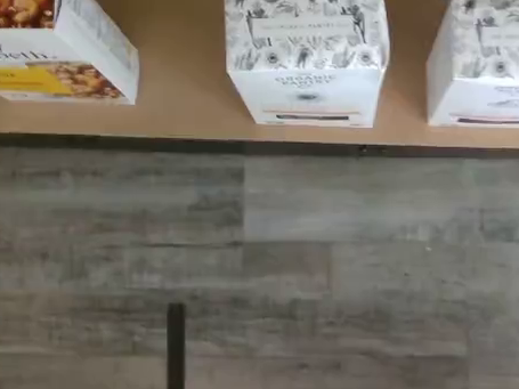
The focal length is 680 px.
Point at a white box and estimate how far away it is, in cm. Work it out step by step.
Position in the image: (306, 57)
Opposite edges: (227, 57), (388, 61)
Size in pixels = sqrt((388 - 227)^2 + (61 - 57)^2) = 161 px
Real size: about 12.3 cm
Depth = focal length * real size / size in pixels = 680 * 12.3 / 161 = 52.0 cm
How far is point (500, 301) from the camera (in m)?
0.754
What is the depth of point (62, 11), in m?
0.514
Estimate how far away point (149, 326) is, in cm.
75.2
